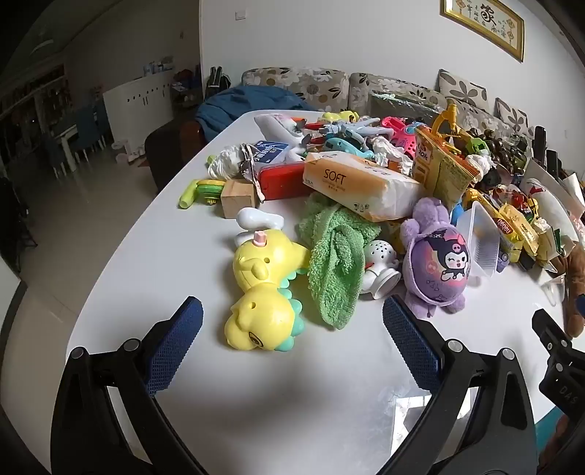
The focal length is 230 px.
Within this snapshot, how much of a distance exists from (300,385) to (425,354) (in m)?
0.115

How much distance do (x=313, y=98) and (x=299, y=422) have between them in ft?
5.507

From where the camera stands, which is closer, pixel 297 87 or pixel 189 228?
pixel 189 228

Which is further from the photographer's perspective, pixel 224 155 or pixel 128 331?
pixel 224 155

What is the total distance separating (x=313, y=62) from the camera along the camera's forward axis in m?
1.285

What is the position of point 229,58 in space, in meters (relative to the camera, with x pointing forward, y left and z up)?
(1.330, 0.523, 1.445)

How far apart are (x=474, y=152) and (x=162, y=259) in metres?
0.484

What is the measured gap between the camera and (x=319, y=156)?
0.224m

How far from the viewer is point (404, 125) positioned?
33.3 centimetres

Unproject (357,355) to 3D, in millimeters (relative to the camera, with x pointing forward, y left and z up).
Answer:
(161, -52, -96)

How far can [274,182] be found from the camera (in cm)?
26.8

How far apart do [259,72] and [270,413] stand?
1.811 m

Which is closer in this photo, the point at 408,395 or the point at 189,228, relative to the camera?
the point at 408,395

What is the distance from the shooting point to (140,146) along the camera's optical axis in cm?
217.0

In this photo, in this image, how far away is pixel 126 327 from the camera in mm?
164

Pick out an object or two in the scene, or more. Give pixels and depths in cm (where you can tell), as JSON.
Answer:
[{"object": "yellow dinosaur toy", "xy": [261, 292], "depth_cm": 14.2}, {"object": "sofa", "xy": [329, 86], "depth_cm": 130.3}, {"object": "green cloth", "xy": [333, 263], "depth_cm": 16.5}, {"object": "SOFT tissue pack", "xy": [362, 185], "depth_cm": 18.1}, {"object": "tray", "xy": [479, 238]}]

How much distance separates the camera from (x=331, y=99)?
1.359 m

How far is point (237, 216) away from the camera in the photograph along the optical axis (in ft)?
0.664
